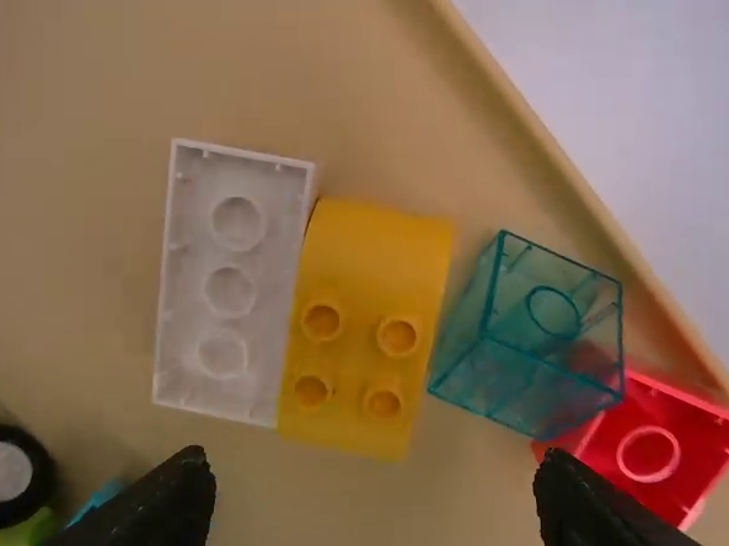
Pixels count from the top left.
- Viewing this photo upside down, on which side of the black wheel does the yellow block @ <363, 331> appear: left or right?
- Left.
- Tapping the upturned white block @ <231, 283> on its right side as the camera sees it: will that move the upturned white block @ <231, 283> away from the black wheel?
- No.
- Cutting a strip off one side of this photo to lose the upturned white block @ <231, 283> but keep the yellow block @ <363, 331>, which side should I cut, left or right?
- Left.
